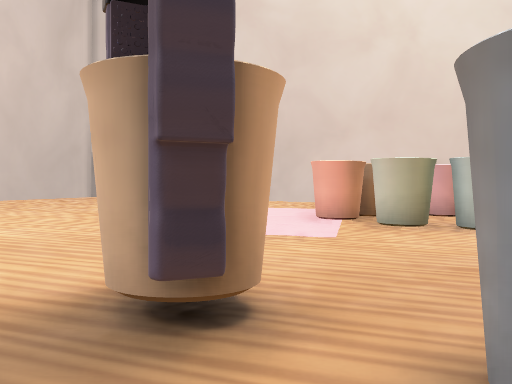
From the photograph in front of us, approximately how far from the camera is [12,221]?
62.4 cm

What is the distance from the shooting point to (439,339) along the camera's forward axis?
0.168m

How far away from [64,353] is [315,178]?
1.956ft

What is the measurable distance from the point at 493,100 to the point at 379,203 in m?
0.529

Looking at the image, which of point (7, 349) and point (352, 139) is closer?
point (7, 349)

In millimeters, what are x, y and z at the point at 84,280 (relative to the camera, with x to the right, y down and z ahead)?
(-95, 49, 261)

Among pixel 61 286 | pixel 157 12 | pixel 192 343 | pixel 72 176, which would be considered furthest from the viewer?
pixel 72 176

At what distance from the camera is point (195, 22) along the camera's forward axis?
144 millimetres

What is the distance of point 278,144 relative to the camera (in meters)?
2.154

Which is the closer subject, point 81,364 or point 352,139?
point 81,364

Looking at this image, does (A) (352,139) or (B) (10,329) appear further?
(A) (352,139)

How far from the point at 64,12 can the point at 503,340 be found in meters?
2.577

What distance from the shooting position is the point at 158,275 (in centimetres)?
14.7

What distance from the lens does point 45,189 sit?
2209 mm

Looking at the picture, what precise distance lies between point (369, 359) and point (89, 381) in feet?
0.275

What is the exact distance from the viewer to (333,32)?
2.060m

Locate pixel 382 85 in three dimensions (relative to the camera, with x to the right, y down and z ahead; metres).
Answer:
(0.536, -0.451, 1.994)

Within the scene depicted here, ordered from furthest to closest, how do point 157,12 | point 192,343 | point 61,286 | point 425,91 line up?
point 425,91 > point 61,286 > point 192,343 > point 157,12

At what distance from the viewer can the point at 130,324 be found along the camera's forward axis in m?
0.182

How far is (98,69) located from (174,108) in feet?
0.155

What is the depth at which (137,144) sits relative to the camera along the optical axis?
0.167 metres

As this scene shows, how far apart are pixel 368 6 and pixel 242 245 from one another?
81.02 inches

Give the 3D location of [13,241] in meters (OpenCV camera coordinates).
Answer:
(-0.218, 0.044, 0.422)
